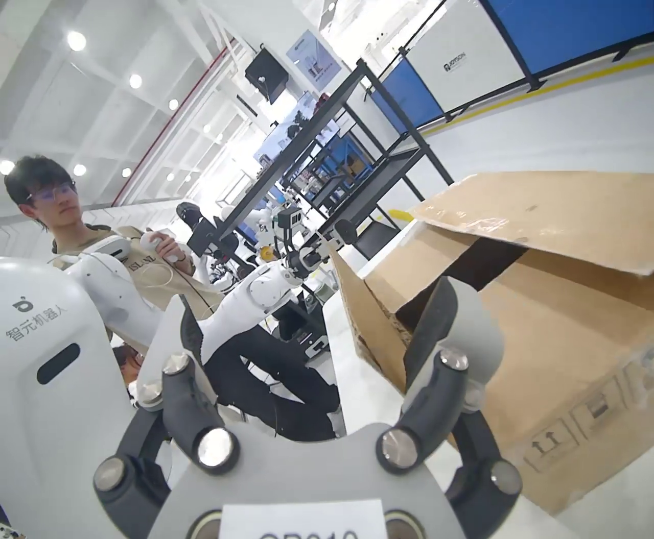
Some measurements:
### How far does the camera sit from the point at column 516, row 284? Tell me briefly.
Around 8.0 in.

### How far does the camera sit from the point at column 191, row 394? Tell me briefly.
Around 2.8 in.

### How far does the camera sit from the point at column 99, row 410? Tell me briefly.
Around 12.9 in.

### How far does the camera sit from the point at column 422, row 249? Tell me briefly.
Around 13.7 in.

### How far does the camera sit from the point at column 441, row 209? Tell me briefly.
Around 13.2 in.

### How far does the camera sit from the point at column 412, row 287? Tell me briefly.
Around 12.1 in.

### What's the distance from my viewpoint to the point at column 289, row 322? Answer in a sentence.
Its depth is about 59.4 in.

